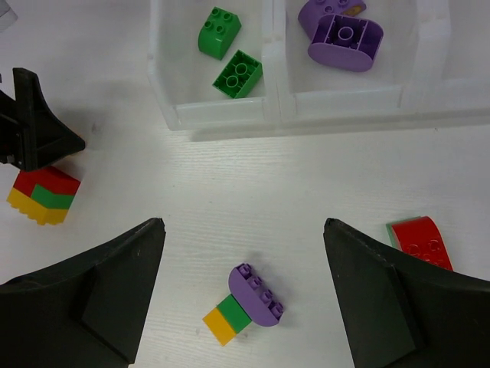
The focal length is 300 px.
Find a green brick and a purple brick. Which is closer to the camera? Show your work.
Green brick: at (220, 30), depth ≈ 32.8 cm
Purple brick: at (257, 300), depth ≈ 27.5 cm
Comparison: 27.5 < 32.8
Closer: purple brick
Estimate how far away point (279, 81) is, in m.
0.263
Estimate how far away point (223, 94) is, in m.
0.341
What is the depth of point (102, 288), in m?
0.088
